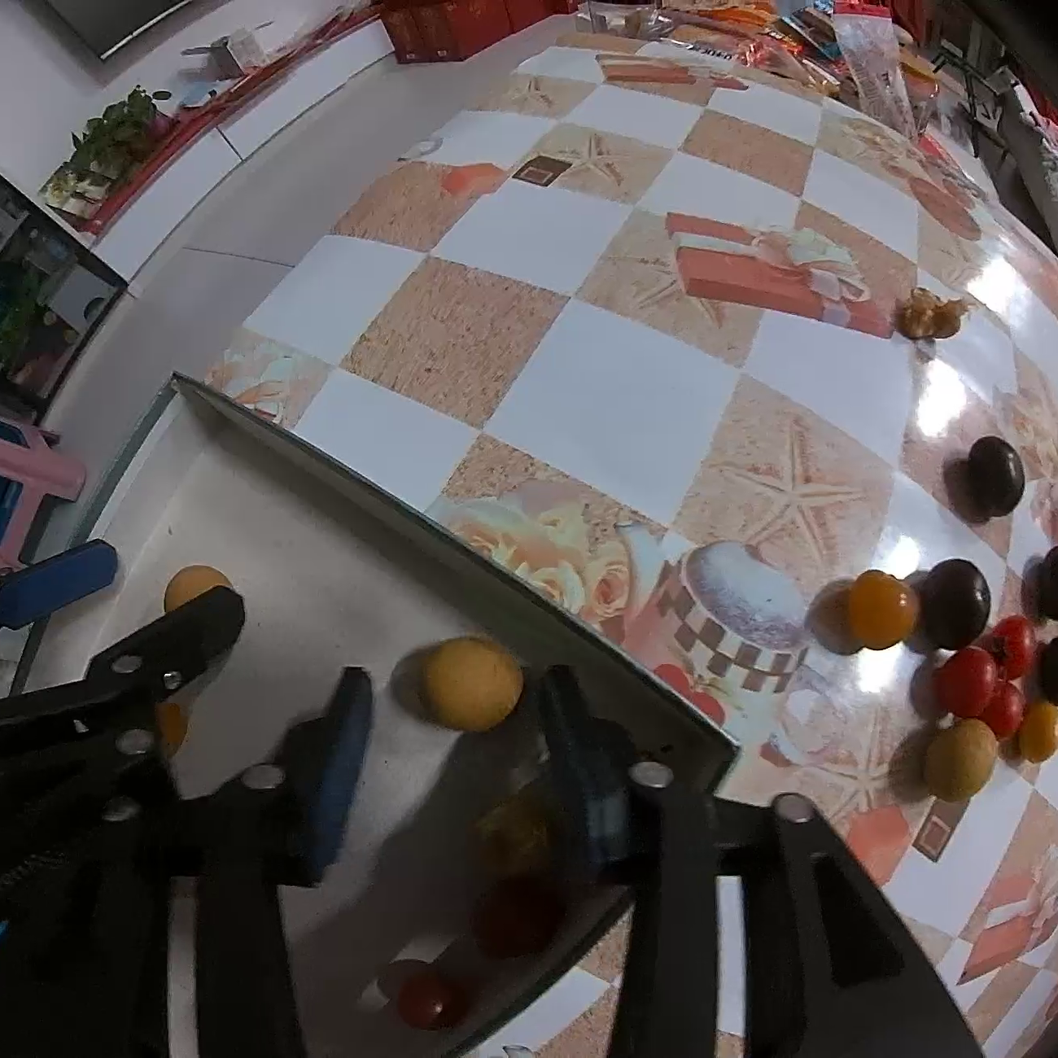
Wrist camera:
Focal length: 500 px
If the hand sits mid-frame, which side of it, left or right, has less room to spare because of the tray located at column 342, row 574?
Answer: left
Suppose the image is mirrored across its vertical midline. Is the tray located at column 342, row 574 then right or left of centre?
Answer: right
